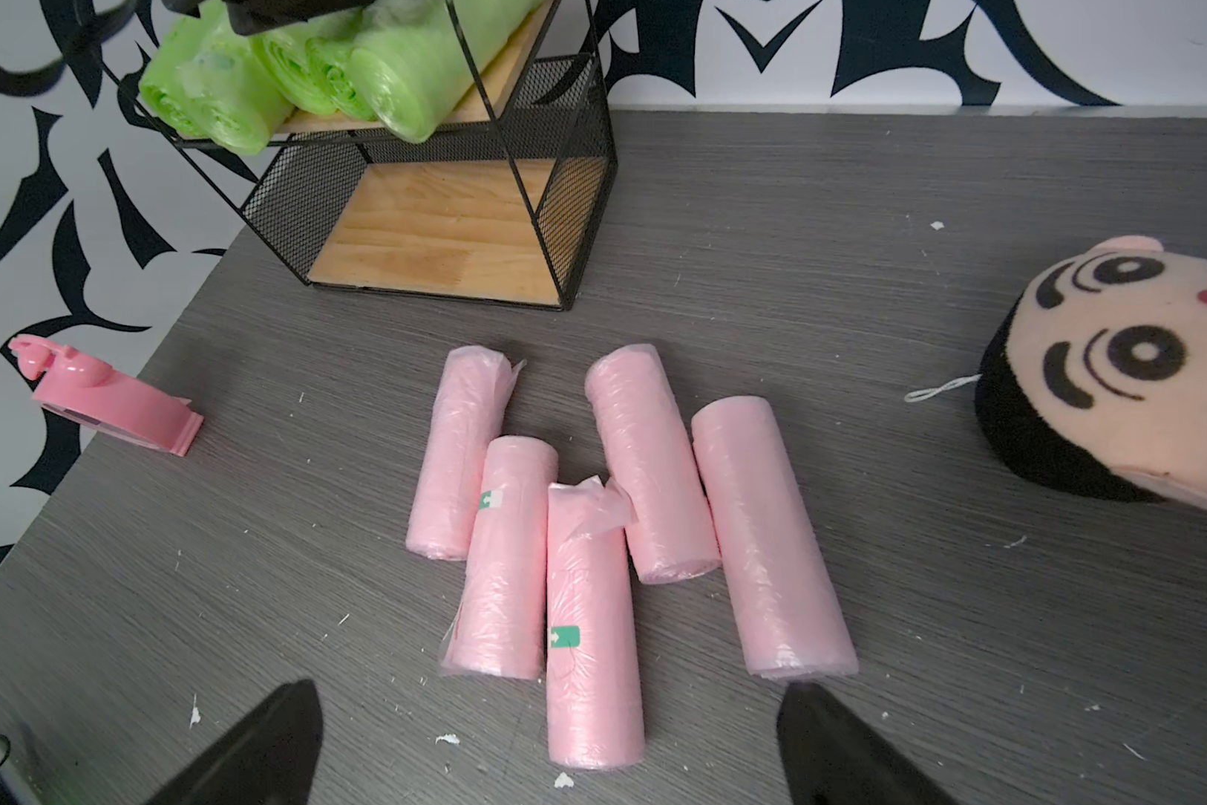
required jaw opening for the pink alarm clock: 5.4 centimeters
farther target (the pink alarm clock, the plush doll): the pink alarm clock
